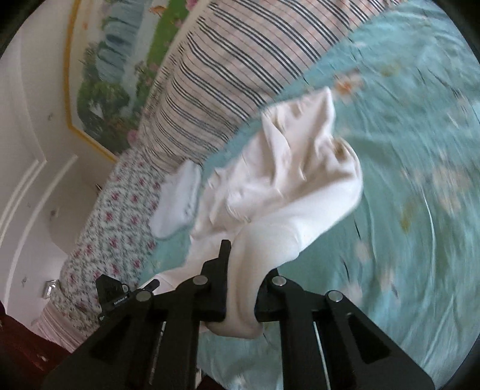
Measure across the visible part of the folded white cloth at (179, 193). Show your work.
Physical size ≈ 39.7 cm
Endpoints: (164, 239), (191, 160)
Size in the image = sqrt((191 - 164)^2 + (239 - 160)^2) = 83 px
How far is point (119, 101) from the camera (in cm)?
95.0
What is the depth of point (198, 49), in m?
0.458
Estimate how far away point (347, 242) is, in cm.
16.0
